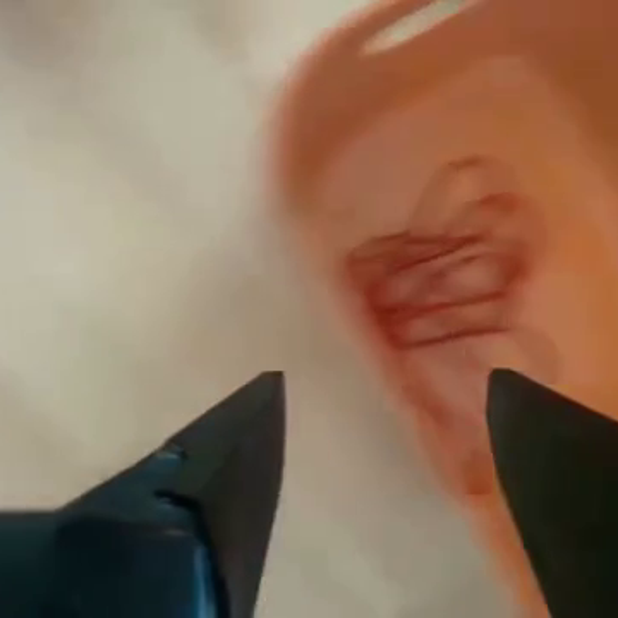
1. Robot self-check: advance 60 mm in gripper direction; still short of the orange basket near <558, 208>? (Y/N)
Y.
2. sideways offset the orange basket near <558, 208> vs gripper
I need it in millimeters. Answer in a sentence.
The sideways correction needed to align the end effector with the orange basket near <558, 208> is 88 mm right.
